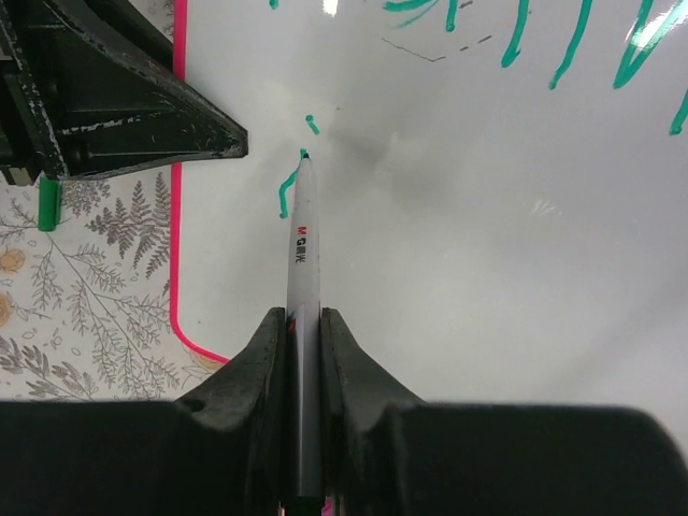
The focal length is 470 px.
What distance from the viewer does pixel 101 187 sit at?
34.9cm

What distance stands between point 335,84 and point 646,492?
7.24 inches

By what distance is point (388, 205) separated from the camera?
0.718 feet

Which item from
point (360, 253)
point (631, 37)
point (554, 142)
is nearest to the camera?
point (631, 37)

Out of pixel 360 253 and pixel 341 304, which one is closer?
pixel 360 253

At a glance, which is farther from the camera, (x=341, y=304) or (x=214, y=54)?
(x=341, y=304)

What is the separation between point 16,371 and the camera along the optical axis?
324 millimetres

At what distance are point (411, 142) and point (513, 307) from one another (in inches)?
3.89

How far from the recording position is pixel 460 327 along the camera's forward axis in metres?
0.251

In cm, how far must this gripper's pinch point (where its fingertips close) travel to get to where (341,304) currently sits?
11.3

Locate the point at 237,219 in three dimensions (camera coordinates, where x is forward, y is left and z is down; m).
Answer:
(0.243, 0.057, -0.020)

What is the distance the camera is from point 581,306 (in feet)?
0.745

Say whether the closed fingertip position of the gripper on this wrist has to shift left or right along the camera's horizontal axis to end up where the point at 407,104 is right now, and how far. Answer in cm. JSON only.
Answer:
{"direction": "right", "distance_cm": 3.8}

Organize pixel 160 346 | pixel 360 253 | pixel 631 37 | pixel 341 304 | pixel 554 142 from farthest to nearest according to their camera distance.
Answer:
pixel 160 346, pixel 341 304, pixel 360 253, pixel 554 142, pixel 631 37

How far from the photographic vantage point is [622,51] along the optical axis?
16.7cm

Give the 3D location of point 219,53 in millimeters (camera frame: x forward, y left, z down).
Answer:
(195, 53, -87)

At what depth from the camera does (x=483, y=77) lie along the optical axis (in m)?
0.180

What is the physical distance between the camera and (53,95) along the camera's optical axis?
174 mm

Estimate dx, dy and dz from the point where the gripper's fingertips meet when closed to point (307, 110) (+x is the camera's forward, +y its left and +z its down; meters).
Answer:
(0.053, 0.003, -0.084)

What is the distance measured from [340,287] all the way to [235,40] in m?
0.131

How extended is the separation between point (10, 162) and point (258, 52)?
0.110 meters

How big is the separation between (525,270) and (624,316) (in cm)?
5.1

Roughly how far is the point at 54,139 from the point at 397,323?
18.7 cm

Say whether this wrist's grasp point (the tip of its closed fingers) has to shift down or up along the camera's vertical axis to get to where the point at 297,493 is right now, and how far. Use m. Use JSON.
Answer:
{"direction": "down", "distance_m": 0.025}

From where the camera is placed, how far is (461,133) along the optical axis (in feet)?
0.634

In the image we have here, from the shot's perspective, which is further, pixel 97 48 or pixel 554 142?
pixel 554 142

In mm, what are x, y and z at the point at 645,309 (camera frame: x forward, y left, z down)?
(220, -136, 23)
